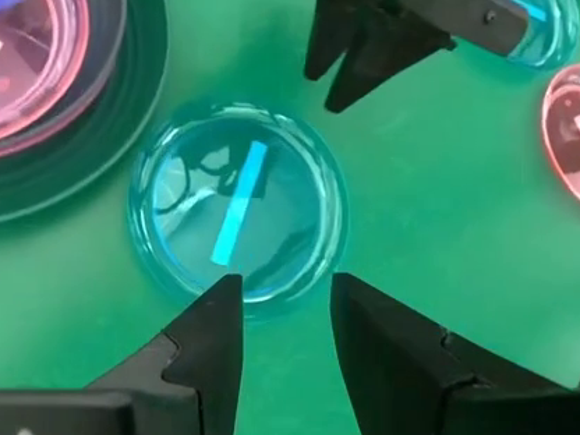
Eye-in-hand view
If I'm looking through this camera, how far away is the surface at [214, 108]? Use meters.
0.314 meters.
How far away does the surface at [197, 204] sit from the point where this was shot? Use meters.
0.296 meters.
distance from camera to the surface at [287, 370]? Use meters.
0.302 meters.
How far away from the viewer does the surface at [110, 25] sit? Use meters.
0.254 meters.
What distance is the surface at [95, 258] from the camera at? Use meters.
0.262 meters.
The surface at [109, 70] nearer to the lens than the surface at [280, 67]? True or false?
True.
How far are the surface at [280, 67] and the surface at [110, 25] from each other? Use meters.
0.133 meters.
